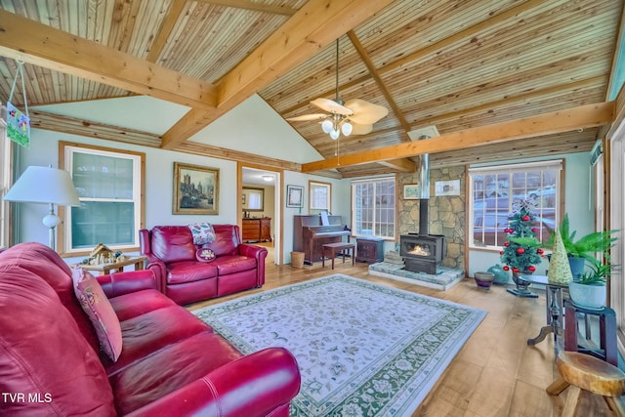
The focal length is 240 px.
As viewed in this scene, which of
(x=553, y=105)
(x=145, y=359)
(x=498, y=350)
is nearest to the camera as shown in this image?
(x=145, y=359)

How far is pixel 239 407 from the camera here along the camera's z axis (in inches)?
34.3

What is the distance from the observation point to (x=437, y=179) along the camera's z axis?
17.4ft

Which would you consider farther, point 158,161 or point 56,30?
point 158,161

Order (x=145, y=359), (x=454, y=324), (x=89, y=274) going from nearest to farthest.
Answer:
(x=145, y=359), (x=89, y=274), (x=454, y=324)

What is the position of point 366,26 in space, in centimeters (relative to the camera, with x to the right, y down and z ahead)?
(72, -240, 321)

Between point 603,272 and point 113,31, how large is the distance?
4304 mm

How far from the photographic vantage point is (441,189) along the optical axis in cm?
523

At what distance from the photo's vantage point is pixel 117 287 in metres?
2.17

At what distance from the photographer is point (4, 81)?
224 centimetres

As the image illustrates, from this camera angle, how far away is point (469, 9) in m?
2.71

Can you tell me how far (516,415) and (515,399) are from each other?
0.17 metres

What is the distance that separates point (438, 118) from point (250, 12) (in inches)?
131

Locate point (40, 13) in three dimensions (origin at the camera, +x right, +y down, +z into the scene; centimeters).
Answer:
(-193, -139, 173)

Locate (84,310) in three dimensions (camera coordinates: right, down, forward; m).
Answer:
(-1.28, 0.57, 1.36)

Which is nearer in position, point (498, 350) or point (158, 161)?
point (498, 350)

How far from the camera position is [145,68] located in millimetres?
2080

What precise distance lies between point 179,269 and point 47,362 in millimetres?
2708

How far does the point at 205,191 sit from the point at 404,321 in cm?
373

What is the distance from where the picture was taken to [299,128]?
5.68 metres

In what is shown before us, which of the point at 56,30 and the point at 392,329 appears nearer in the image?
the point at 56,30

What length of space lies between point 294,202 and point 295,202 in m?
0.03

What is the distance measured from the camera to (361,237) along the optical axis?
6.23 meters
